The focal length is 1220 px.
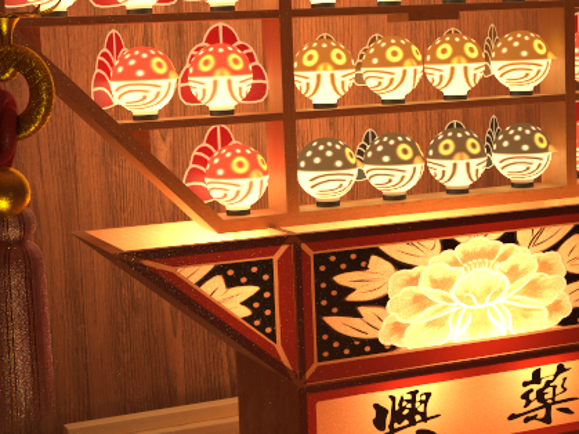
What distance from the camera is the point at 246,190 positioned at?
8.55ft

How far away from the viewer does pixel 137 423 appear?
3127mm

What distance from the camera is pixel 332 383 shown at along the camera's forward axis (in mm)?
2606

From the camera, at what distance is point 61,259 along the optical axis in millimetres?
3102

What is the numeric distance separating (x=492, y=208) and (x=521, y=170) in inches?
8.9

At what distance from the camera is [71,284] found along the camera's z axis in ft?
10.2

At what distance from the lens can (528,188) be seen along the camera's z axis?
9.60 ft

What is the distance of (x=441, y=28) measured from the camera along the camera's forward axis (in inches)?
137

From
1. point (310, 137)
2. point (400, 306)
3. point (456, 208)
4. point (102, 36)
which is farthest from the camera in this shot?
point (310, 137)

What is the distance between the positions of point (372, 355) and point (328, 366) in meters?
0.11

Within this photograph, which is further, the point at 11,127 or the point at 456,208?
the point at 456,208

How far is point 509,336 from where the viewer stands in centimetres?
278

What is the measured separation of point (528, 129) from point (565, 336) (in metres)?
0.49

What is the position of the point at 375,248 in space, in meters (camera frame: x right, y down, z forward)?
(0.18, 0.07, 2.61)

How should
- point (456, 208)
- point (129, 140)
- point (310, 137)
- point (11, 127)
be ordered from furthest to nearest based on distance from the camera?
point (310, 137) → point (456, 208) → point (129, 140) → point (11, 127)

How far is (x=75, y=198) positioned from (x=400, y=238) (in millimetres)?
915

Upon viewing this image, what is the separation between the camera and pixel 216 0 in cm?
257

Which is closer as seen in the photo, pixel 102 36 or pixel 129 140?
pixel 129 140

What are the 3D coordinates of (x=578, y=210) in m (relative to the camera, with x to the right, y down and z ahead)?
(0.65, -0.02, 2.82)

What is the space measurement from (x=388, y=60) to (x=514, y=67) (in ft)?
1.10

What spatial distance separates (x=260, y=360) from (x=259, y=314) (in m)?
0.10

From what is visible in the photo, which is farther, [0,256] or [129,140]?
[129,140]

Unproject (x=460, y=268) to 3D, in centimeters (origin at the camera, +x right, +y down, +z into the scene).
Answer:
(37, 11, 270)
